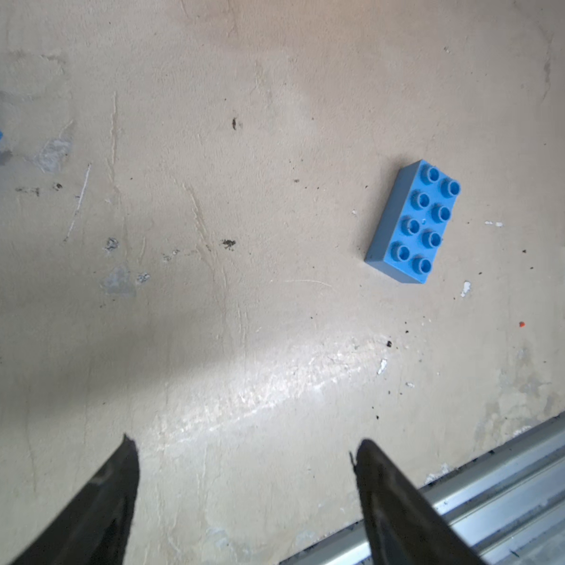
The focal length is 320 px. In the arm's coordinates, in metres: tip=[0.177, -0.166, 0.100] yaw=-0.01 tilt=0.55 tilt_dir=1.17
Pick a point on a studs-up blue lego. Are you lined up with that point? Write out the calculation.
Studs-up blue lego: pixel (413, 222)
Going straight down, the gripper lands at: (216, 375)
Error right in the image ≈ 0.112 m
Error up in the image ≈ 0.082 m
Image right, in the arm's axes = (cos(yaw), sin(yaw)) = (cos(-0.01), sin(-0.01)) = (1.000, -0.010)
Image up, in the arm's axes = (-sin(yaw), cos(yaw)) = (0.010, 1.000)
Move = error right · image right + error up · image up = 0.112 · (1.000, -0.010) + 0.082 · (0.010, 1.000) = (0.113, 0.081) m
Goal = tip + move = (0.177, -0.166) + (0.113, 0.081) = (0.290, -0.085) m
Distance to move = √(0.113² + 0.081²) = 0.139 m
Lined up (within 0.02 m)? 0.139 ≥ 0.02, so no
